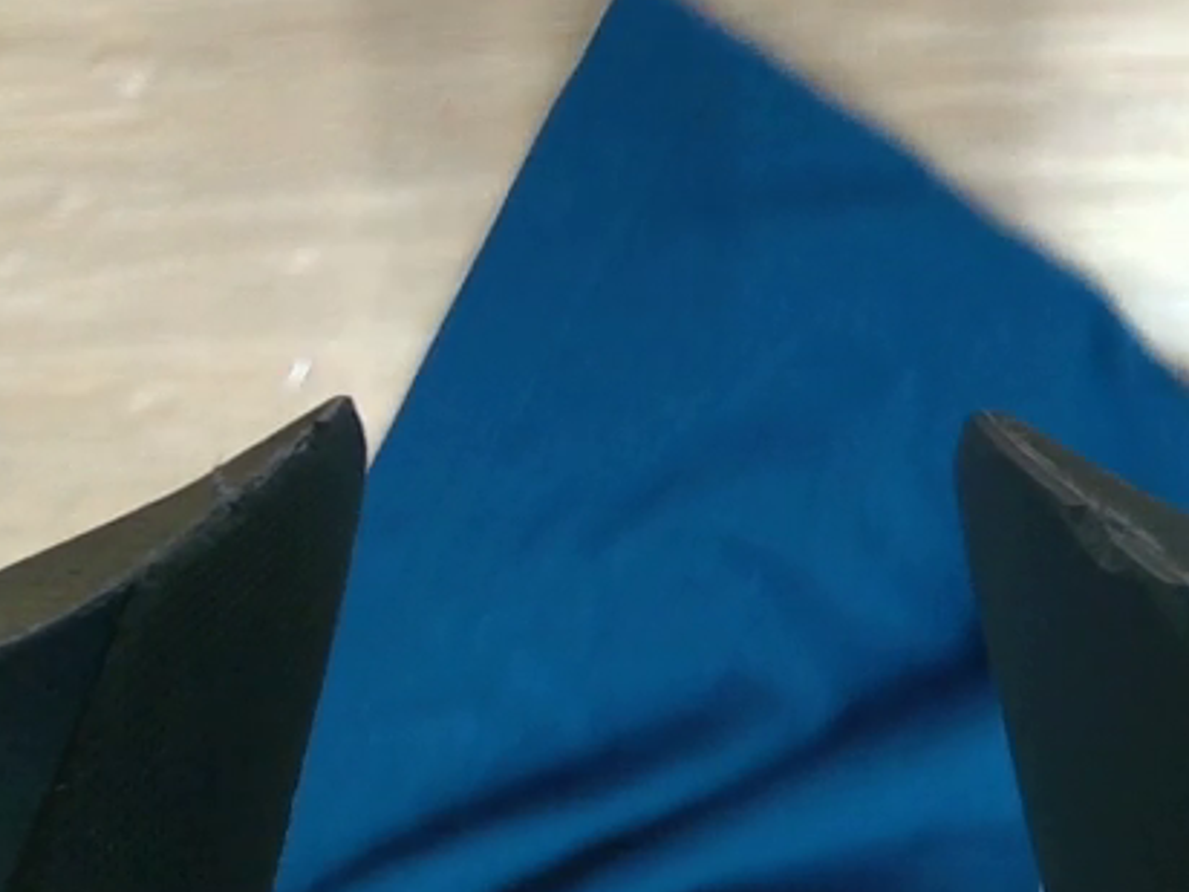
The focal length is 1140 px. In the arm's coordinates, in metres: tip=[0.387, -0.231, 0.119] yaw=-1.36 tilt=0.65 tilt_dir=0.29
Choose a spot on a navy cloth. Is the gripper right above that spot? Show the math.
Navy cloth: at (665, 717)
Where the gripper would land: (701, 273)
Gap right in the picture: about -0.008 m
Gap up in the picture: about -0.110 m
Picture right, in the arm's axes = (cos(yaw), sin(yaw)) = (cos(-1.36), sin(-1.36)) = (0.209, -0.978)
Picture up, in the arm's axes = (-sin(yaw), cos(yaw)) = (0.978, 0.209)
Move = gap right * picture right + gap up * picture up = -0.008 * (0.209, -0.978) + (-0.110) * (0.978, 0.209) = (-0.109, -0.015) m
Target = tip + move = (0.387, -0.231) + (-0.109, -0.015) = (0.278, -0.246) m
Length of the move = sqrt((-0.109)^2 + (-0.015)^2) = 0.110 m
Lined up (within 0.02 m)? 0.110 >= 0.02, so no
